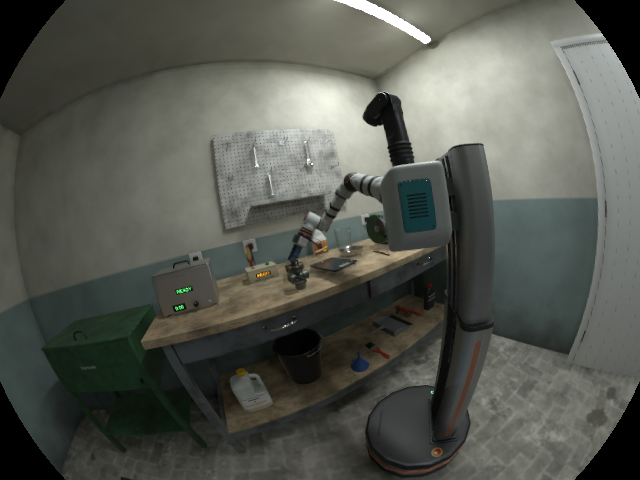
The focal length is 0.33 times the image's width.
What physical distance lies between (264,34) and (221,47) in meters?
0.314

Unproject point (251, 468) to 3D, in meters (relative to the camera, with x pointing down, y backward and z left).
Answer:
(1.216, -0.597, 0.365)

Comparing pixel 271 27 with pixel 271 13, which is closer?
pixel 271 13

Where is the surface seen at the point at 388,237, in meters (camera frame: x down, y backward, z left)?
(-0.006, -0.484, -0.163)

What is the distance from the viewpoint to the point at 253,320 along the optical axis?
26.89 inches

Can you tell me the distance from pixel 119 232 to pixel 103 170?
44.5 cm

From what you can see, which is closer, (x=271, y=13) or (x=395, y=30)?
(x=271, y=13)

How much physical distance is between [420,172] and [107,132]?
1.790 m

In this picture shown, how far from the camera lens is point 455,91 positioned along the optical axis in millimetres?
1091

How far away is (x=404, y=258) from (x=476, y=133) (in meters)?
1.115

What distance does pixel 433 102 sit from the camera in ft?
4.267

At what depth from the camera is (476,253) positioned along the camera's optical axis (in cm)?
37.7

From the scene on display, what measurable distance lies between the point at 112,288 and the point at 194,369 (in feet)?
2.630

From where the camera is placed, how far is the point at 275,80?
4.218ft

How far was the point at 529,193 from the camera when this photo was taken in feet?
2.822

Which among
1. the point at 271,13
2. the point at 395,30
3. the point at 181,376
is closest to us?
the point at 181,376

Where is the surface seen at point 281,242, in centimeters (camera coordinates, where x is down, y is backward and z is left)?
(1.7, -139.9, 25.8)

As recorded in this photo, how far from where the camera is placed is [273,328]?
0.775 m

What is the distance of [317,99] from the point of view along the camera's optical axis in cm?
145.6

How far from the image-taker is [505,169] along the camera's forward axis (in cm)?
98.0

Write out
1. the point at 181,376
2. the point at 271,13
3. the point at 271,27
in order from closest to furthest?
the point at 181,376 → the point at 271,13 → the point at 271,27

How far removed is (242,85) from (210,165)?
2.203 ft

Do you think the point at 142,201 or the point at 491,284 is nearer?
the point at 491,284
